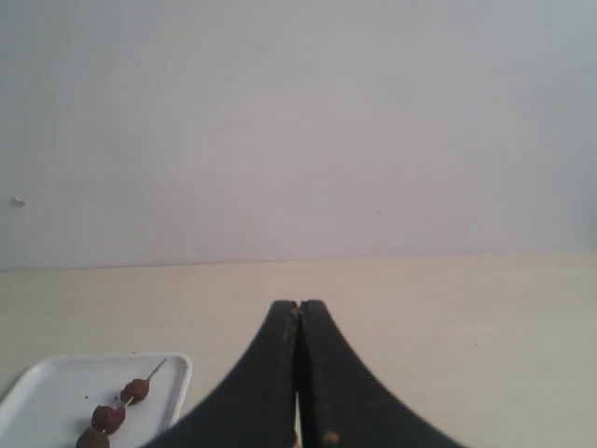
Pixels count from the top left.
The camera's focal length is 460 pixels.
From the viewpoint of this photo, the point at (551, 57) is 22.7in away.
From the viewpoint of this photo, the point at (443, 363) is 20.5in away.
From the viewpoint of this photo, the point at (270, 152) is 25.4in away.
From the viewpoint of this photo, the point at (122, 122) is 24.8in away.
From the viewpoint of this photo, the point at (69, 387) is 19.7in away.
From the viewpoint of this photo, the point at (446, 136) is 24.7in away.
